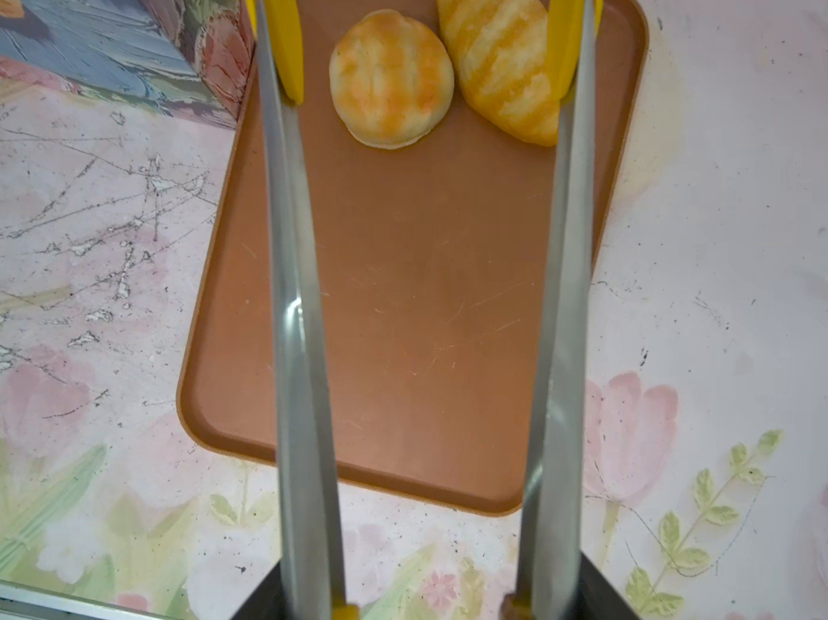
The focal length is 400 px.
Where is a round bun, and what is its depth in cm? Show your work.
Position in the image: (390, 63)
Edge pixels: (341, 118), (439, 40)
Size in pixels = √((439 - 341)² + (118 - 40)²) = 125 px
Actual size ≈ 7.8 cm
Distance = focal length × actual size / size in pixels = 400 × 7.8 / 125 = 25.0 cm
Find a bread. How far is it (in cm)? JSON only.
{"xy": [493, 29], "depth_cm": 25.3}
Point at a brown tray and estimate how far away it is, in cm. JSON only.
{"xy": [433, 214], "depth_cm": 29.7}
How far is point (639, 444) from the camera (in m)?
0.326
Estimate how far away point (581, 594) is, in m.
0.081
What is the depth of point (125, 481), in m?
0.288
